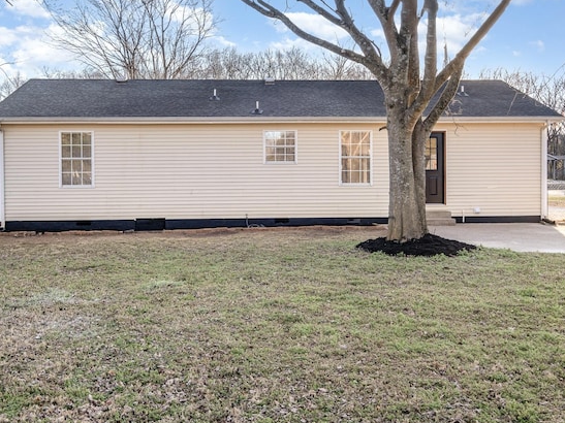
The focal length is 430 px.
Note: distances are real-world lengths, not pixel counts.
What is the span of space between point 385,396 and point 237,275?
10.9ft

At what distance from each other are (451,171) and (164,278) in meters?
8.44

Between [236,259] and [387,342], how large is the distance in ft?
12.2

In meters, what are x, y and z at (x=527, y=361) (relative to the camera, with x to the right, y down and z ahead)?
(1.70, 1.04, 3.09)

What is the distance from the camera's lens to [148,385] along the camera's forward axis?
2.71m

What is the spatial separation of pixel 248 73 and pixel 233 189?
21.0 meters

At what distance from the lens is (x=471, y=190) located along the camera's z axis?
37.3 ft

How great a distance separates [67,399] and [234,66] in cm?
2833

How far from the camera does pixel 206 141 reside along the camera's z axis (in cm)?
1080

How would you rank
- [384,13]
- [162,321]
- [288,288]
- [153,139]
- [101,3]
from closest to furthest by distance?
[162,321]
[288,288]
[384,13]
[153,139]
[101,3]

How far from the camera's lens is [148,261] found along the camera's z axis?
666cm

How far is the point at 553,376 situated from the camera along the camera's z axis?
9.44ft

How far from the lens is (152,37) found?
23352 mm

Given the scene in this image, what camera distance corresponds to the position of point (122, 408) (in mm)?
2445

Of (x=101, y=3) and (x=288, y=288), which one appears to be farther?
(x=101, y=3)

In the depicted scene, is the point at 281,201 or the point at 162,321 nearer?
the point at 162,321

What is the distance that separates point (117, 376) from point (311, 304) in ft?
6.87

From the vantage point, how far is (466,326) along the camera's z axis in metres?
3.80

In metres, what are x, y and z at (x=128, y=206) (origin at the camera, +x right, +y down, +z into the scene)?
(-3.84, -0.12, 10.68)

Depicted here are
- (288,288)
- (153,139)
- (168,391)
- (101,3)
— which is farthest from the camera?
(101,3)

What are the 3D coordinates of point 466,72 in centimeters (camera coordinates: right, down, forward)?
(558, -422, 1344)

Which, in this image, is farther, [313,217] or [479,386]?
[313,217]

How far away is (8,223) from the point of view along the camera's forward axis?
33.7 feet
